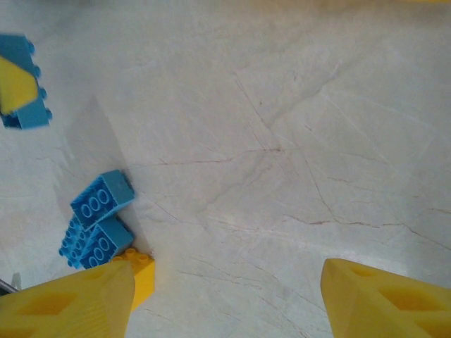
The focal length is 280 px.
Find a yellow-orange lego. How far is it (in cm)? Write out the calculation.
Location: (143, 275)
Endpoints: (129, 248), (147, 297)
Size in the image = sqrt((147 - 129)^2 + (297 - 248)^2) = 52 px
True size: about 4.9 cm
Depth = focal length * true size / size in the image = 280 * 4.9 / 52 = 26.4 cm
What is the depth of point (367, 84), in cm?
14.8
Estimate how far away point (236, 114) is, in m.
0.188
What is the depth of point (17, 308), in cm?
6.3
